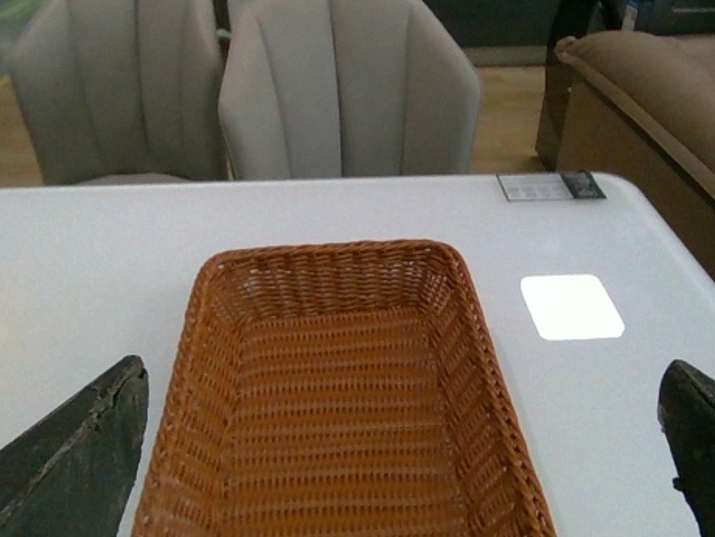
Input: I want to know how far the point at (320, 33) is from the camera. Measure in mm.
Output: 1100
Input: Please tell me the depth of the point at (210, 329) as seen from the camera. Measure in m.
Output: 0.521
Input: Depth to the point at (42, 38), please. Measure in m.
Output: 1.261
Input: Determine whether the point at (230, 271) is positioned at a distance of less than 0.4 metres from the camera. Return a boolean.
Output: false
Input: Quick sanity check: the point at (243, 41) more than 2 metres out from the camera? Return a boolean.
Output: false
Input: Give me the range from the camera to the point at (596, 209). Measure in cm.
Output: 79.7
